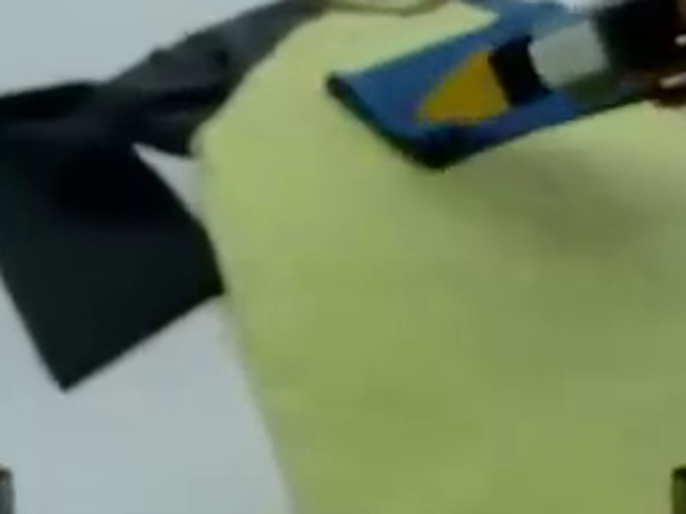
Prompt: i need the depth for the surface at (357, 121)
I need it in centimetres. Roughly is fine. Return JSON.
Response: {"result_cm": 31}

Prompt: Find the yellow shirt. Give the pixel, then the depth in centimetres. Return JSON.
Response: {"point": [491, 344], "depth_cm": 22}

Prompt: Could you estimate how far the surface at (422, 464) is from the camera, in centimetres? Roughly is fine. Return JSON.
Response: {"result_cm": 18}

